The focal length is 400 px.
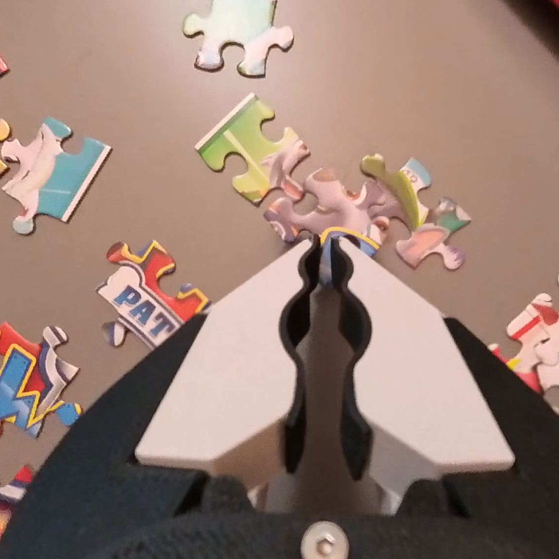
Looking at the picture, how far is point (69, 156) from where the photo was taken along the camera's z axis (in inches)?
7.36

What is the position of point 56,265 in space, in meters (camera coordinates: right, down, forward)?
(-0.093, -0.006, 0.184)

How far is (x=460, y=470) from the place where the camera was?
0.060 meters

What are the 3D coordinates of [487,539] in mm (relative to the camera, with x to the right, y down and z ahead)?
(27, 33, 48)

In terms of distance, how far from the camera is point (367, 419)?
69 millimetres

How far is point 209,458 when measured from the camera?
0.066m

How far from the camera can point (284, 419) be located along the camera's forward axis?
71mm

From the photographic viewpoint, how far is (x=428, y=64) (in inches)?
6.79

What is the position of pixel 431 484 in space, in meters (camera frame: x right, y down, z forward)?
(0.024, 0.031, 0.058)

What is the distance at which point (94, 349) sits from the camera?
17.8 centimetres

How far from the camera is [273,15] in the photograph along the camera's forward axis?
0.183m

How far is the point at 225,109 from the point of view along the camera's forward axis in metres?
0.182
